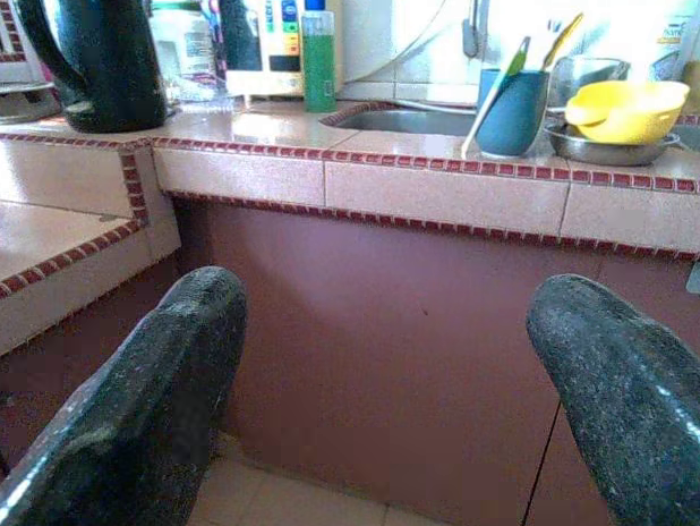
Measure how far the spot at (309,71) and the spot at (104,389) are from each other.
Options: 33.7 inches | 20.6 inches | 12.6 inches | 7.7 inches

33.7 inches

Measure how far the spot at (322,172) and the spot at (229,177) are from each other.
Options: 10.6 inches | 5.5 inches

5.5 inches

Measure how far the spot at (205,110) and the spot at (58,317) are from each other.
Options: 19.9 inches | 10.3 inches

19.9 inches

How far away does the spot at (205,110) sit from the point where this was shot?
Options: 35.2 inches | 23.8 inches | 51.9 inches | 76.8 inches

35.2 inches

